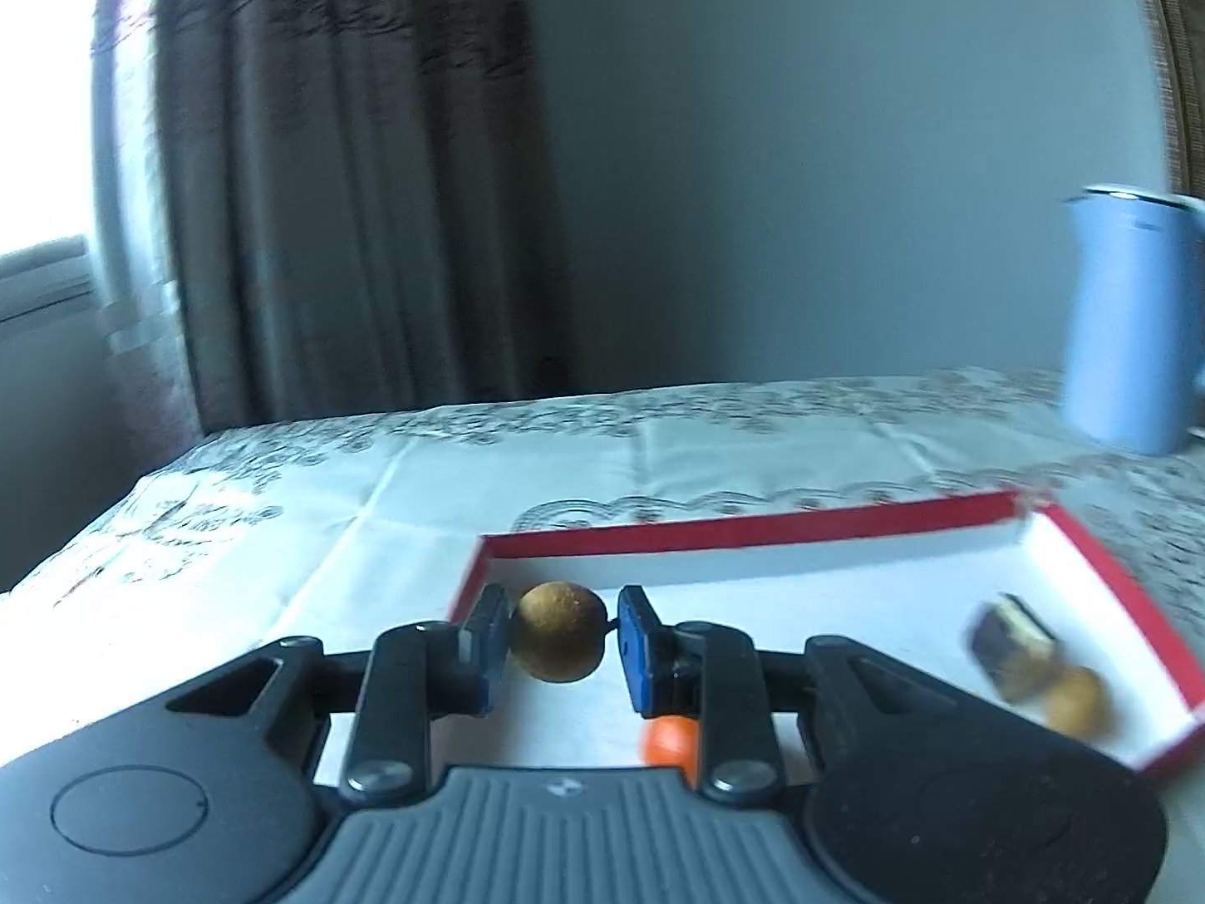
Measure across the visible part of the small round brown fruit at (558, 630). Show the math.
Physical span ~ 2.2 cm
Opposite edges: (552, 682), (564, 582)
Span in the image = sqrt((564 - 552)**2 + (682 - 582)**2) = 101 px
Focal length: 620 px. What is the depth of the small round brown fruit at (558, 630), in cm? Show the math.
Depth = focal length * physical span / span in the image = 620 * 2.2 / 101 = 13.5 cm
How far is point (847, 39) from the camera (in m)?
0.851
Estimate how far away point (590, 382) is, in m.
1.376
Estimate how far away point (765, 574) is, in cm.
30.4
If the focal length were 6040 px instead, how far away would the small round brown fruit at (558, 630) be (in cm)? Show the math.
Depth = focal length * physical span / span in the image = 6040 * 2.2 / 101 = 131.6 cm
